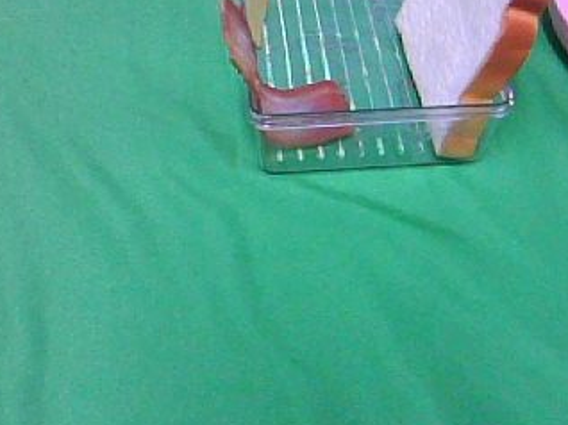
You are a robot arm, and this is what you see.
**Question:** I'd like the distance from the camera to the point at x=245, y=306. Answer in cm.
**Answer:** Approx. 41.6 cm.

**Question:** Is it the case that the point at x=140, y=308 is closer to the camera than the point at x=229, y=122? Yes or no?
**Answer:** Yes.

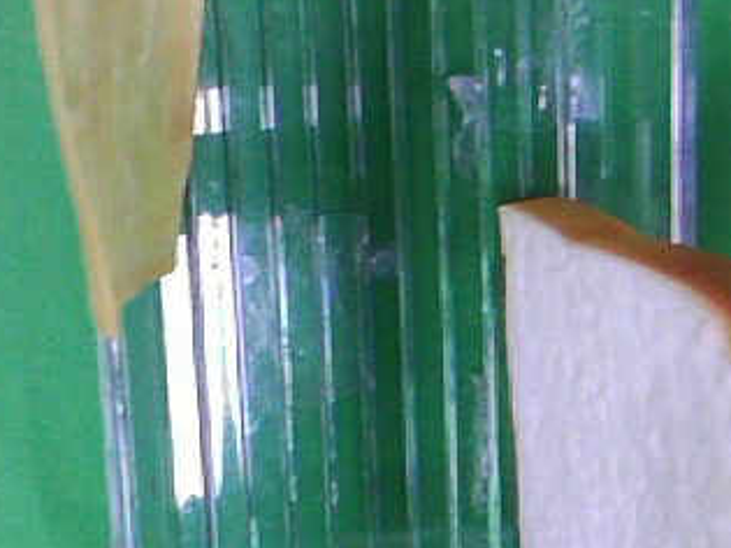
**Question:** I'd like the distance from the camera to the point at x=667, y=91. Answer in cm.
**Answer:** Approx. 29.8 cm.

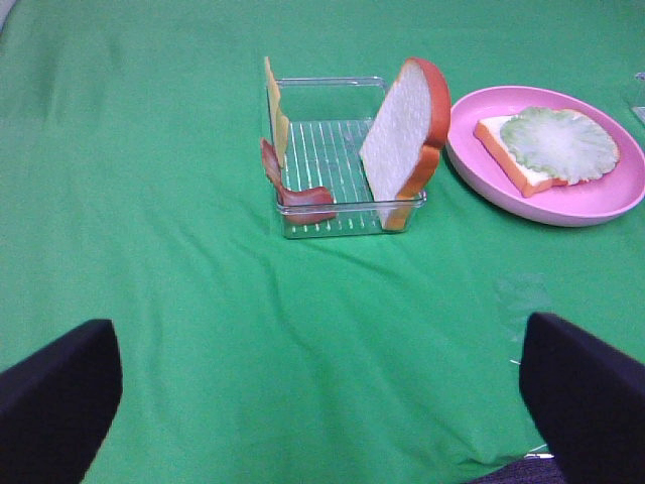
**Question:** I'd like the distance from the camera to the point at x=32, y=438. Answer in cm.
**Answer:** Approx. 8.6 cm.

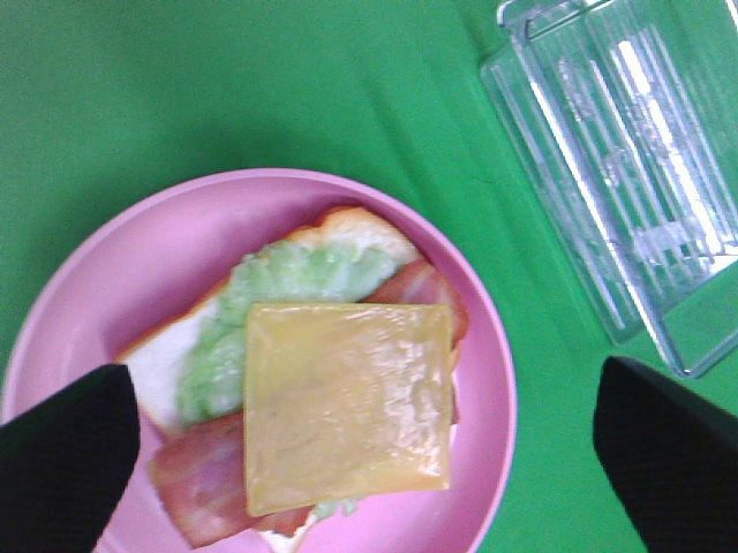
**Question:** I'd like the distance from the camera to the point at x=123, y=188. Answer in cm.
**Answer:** Approx. 24.6 cm.

